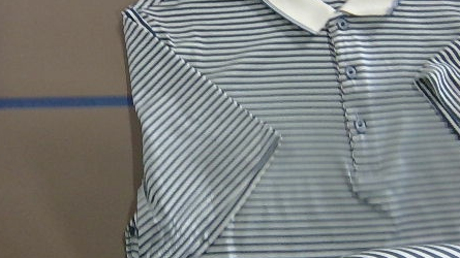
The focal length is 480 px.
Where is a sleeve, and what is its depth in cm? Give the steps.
Pixel: (207, 151)
Edge pixels: (143, 148), (278, 140)
Size in the image = sqrt((278 - 143)^2 + (148 - 140)^2) = 135 px
Actual size ≈ 12.4 cm
Depth = focal length * actual size / size in the image = 480 * 12.4 / 135 = 44.1 cm
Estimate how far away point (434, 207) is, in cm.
43.1
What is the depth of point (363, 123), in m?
0.446
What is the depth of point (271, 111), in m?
0.447
